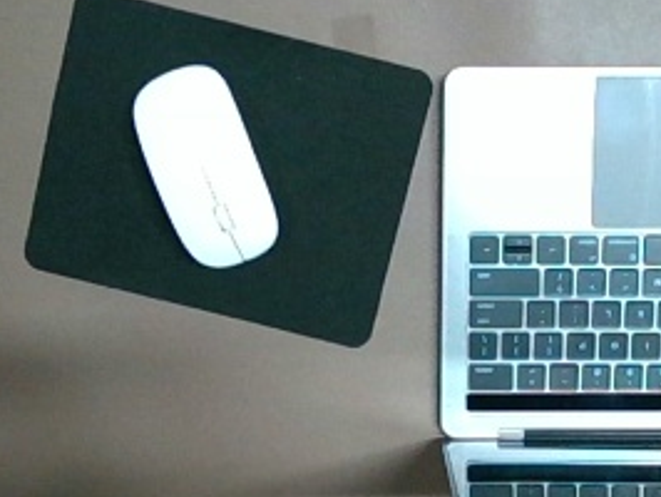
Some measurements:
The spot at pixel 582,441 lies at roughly 55 cm from the camera.
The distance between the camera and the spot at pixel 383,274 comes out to 56 cm.
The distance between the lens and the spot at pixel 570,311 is 55 cm.
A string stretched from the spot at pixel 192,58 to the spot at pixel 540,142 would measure 20 cm.
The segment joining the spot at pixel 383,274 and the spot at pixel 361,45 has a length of 13 cm.
